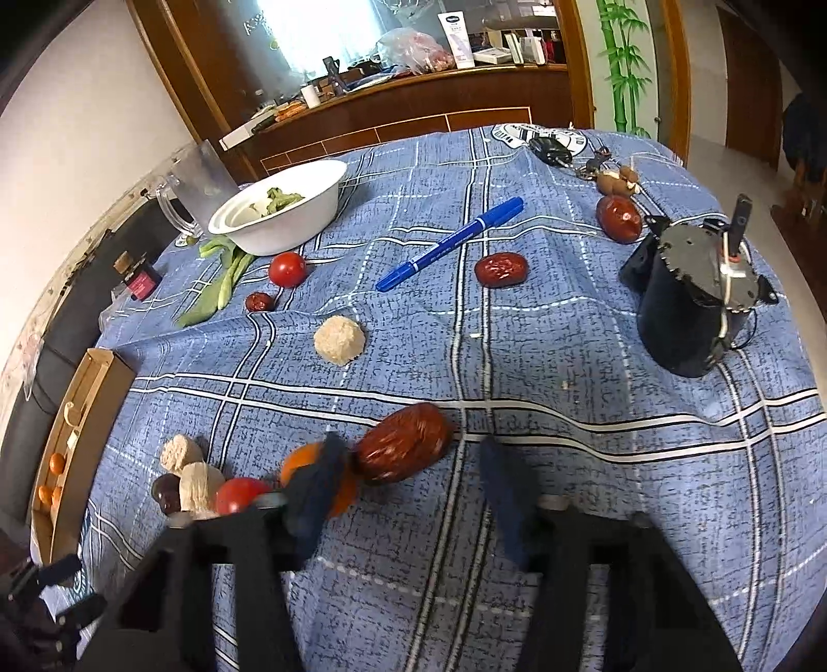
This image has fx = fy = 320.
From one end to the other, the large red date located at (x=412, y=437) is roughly 41 mm.
